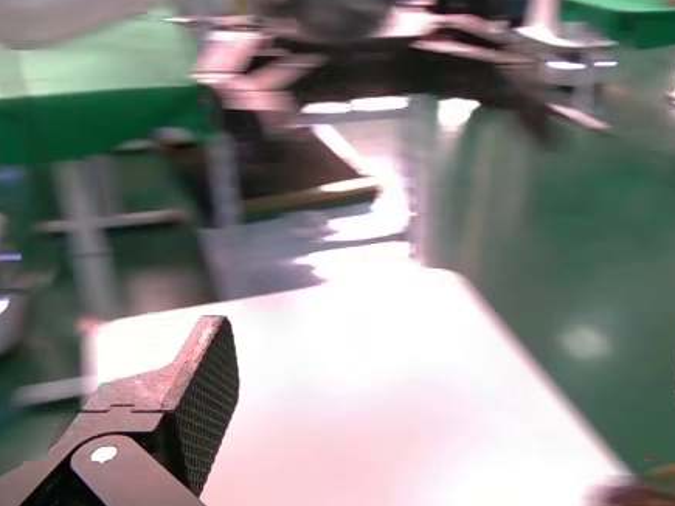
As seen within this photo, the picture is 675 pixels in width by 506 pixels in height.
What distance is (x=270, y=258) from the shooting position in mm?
1831

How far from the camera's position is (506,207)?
8.567 ft

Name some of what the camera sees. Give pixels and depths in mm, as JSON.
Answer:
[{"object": "white table", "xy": [371, 427], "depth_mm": 775}]

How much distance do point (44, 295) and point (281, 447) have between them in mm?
1662

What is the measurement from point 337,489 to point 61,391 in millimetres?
1309

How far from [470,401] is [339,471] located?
0.601ft

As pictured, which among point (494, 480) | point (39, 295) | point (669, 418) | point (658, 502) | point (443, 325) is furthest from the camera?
point (39, 295)

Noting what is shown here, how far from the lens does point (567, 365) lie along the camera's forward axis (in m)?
1.808

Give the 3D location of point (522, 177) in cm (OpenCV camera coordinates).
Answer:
(79.1, -32.1, 284.7)

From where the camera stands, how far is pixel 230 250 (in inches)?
69.25

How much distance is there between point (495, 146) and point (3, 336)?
85.46 inches

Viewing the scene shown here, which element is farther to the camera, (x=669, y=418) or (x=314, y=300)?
(x=669, y=418)

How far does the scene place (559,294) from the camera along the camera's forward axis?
2100 millimetres

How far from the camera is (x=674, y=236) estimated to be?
2368mm

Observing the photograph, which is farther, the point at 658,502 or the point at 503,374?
the point at 503,374

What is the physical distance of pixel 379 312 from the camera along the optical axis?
38.01 inches

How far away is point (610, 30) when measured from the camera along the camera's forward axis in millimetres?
3187

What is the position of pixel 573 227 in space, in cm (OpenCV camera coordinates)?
(88.3, -9.6, 246.2)
